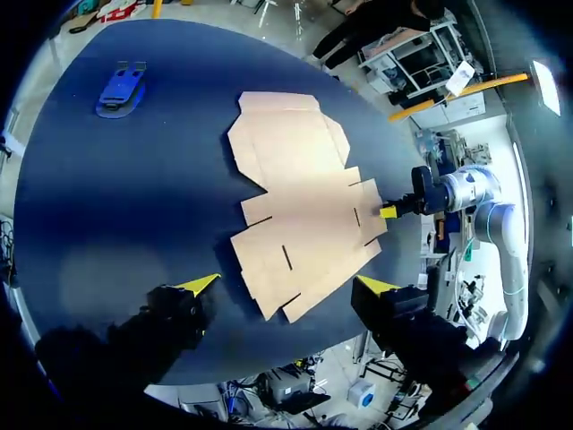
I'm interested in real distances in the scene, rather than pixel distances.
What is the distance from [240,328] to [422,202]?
0.438 meters

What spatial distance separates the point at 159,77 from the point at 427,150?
12.987 ft

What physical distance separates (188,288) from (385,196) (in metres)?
0.517

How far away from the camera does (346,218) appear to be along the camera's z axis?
374 millimetres

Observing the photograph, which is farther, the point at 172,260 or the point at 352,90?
the point at 352,90

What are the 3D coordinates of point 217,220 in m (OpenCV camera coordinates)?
(-0.095, 0.014, 0.241)

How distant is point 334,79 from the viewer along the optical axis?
426 millimetres

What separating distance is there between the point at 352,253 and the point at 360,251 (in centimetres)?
3.0

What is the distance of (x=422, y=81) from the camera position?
80.90 inches

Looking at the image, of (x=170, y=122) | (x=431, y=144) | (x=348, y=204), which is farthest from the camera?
(x=431, y=144)

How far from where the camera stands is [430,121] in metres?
2.914

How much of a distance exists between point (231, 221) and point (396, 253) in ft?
1.594

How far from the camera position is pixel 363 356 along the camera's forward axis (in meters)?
1.456

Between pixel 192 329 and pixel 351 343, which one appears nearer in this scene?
pixel 192 329

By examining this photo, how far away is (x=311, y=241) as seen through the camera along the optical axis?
1.052 feet

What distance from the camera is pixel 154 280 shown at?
7.28 inches

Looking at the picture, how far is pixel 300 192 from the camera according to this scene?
1.043 feet

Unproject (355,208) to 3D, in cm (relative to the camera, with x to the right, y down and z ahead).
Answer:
(14.8, -0.5, 39.6)

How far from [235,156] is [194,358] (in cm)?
31.5

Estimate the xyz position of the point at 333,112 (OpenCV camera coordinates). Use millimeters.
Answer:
(108, -231, 396)

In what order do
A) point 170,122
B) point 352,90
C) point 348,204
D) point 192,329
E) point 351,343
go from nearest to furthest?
point 192,329, point 170,122, point 348,204, point 352,90, point 351,343

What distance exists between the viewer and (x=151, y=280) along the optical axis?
0.601 ft

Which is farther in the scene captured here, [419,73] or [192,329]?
[419,73]
